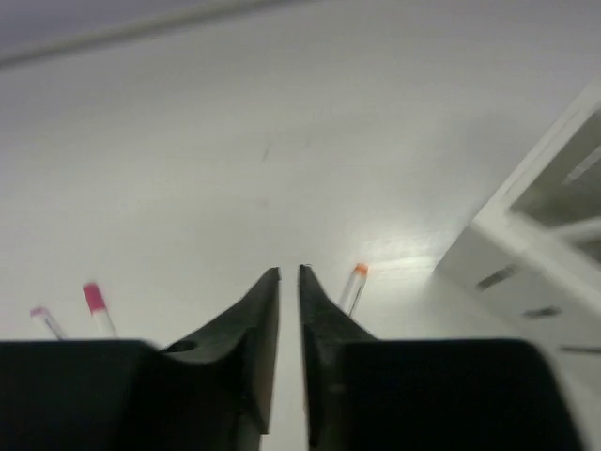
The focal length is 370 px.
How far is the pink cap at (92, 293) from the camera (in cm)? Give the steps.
Physical span ≈ 2.9 cm
Endpoints: (89, 283), (98, 310)
Span in the image = √((98 - 89)² + (310 - 283)²) = 28 px
Depth = focal length · physical span / span in the image = 370 · 2.9 / 28 = 38.3 cm
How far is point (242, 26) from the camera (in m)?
0.433
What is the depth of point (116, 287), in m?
0.359
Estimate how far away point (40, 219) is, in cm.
40.1
